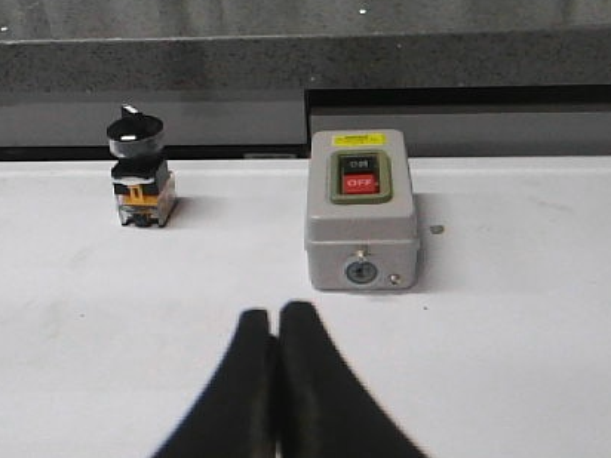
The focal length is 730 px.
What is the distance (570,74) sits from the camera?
1.536 ft

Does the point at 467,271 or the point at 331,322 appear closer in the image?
the point at 331,322

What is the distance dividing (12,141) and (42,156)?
24mm

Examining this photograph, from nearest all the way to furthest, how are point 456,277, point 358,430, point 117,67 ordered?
point 358,430 → point 456,277 → point 117,67

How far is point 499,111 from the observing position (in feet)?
1.649

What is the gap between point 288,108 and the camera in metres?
0.515

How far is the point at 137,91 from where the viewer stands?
1.648ft

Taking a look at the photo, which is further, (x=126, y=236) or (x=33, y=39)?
(x=33, y=39)

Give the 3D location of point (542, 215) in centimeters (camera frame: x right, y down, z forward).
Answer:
(14.3, -0.9, 45.3)

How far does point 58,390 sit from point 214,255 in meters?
0.121

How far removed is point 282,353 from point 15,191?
0.458 m

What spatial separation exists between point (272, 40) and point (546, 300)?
0.761 feet

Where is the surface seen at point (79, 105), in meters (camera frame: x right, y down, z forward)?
(-0.164, -0.089, 0.519)

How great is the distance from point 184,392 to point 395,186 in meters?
0.150

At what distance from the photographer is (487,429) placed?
32.2cm

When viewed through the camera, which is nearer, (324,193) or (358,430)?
(358,430)

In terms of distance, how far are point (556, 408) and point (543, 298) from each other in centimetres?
7.4

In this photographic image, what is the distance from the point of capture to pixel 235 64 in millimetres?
483

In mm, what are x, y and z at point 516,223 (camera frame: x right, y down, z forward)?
(127, -4, 448)

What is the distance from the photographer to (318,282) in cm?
39.7

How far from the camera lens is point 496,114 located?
19.85 inches

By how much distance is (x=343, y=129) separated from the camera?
1.715 feet

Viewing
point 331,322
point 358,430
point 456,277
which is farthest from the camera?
point 456,277
